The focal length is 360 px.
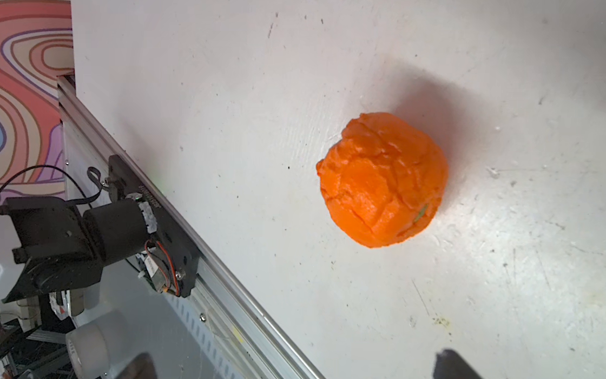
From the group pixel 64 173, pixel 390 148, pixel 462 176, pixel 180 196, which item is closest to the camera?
pixel 390 148

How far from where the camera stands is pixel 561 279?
16.8 centimetres

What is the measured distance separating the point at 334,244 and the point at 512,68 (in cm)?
14.9

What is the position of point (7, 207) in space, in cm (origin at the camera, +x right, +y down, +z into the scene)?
(-27.8, 1.4, 34.1)

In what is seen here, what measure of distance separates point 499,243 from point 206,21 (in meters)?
0.260

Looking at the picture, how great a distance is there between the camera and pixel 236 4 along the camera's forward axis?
263 millimetres

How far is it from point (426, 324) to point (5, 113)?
65.7 cm

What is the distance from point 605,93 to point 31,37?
674mm

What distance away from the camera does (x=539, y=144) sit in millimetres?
160

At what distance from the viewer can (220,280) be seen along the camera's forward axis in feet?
1.237

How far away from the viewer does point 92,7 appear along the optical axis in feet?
1.410

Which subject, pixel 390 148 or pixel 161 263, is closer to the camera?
pixel 390 148

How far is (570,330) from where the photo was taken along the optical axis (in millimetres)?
172

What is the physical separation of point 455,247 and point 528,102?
78 millimetres

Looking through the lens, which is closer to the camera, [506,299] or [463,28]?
[463,28]

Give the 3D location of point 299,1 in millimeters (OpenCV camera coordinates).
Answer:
(-3, -113, 226)

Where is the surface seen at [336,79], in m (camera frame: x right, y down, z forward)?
(0.021, -0.064, 0.222)

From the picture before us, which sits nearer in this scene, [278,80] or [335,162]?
[335,162]

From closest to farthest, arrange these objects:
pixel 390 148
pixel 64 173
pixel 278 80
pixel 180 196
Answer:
pixel 390 148, pixel 278 80, pixel 180 196, pixel 64 173

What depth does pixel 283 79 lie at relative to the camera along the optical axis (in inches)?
9.87

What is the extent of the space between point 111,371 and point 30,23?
601 millimetres

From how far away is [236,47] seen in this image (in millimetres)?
276

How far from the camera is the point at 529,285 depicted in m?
0.178
